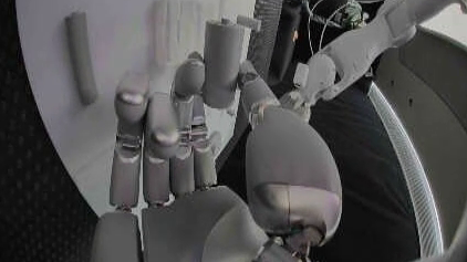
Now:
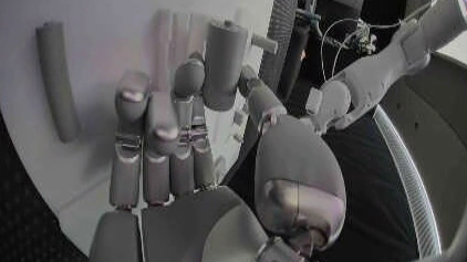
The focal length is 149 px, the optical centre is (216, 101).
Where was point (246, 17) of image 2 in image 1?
[232, 1]
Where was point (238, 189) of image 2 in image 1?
[236, 169]
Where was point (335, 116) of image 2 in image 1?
[322, 87]
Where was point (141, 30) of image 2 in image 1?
[144, 17]
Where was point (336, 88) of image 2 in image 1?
[322, 62]
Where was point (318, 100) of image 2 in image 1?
[304, 74]
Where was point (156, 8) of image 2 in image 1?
out of view
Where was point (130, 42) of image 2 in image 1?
[136, 27]
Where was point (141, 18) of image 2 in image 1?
[144, 7]
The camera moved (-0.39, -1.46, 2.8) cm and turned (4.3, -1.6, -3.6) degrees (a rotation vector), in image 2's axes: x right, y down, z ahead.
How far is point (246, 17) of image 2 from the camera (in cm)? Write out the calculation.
Match in image 1: (232, 1)
Lens distortion: too large to triangulate
Depth ≈ 20.0 cm
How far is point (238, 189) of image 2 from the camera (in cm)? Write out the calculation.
Match in image 1: (236, 169)
Lens distortion: too large to triangulate
Depth ≈ 93.2 cm
